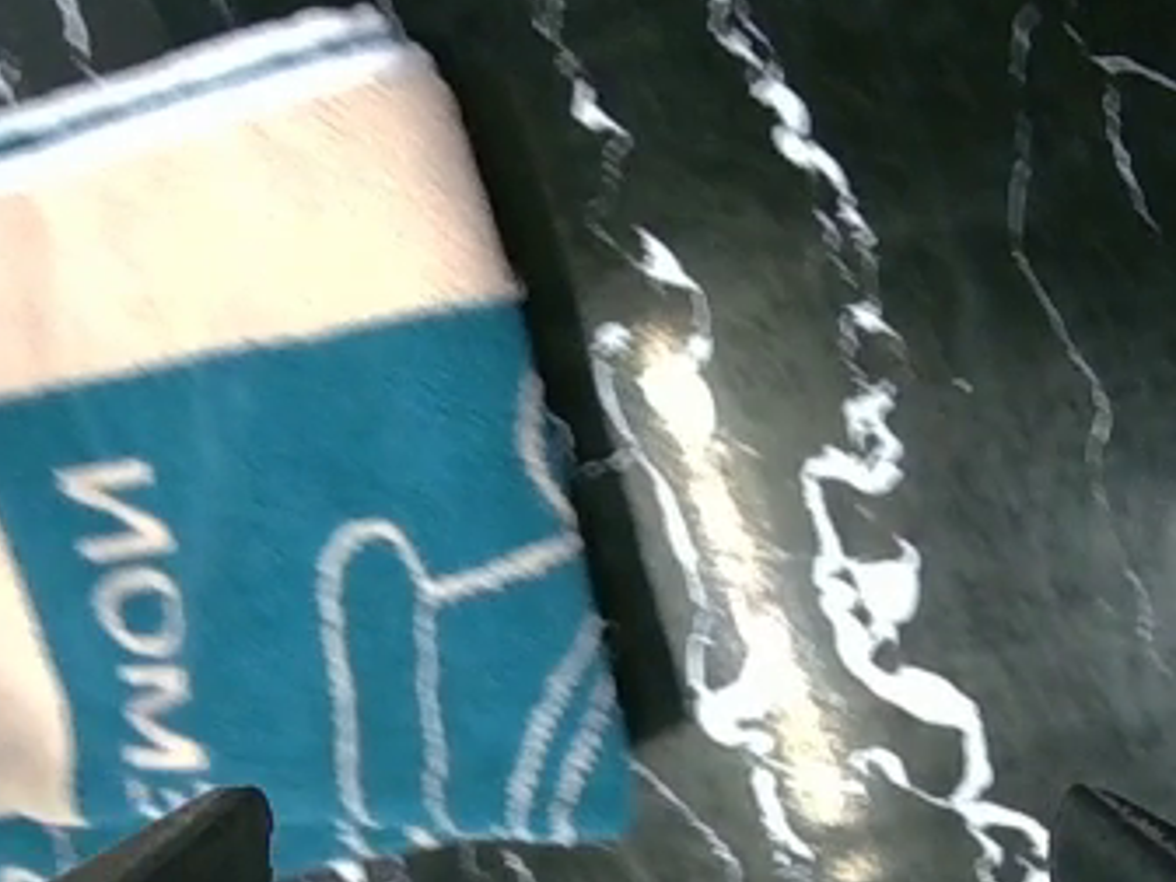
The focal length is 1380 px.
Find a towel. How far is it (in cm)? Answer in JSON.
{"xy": [187, 428], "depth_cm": 31.7}
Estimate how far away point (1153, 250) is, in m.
0.261
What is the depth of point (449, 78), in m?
0.291
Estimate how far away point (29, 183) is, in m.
0.307
